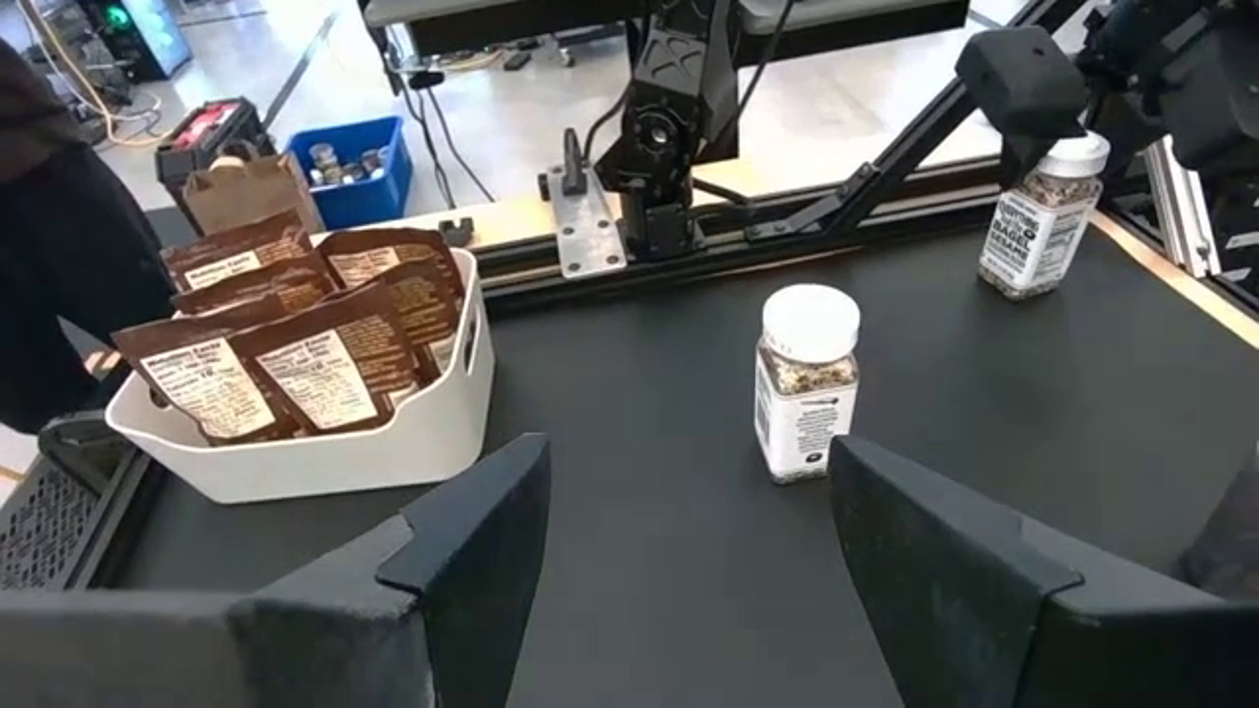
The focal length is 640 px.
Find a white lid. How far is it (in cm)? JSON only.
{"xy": [811, 315], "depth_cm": 30.4}
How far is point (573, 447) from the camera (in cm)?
39.4
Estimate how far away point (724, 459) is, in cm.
37.6
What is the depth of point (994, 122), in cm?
33.4
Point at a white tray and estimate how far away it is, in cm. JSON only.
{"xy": [418, 451], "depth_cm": 36.1}
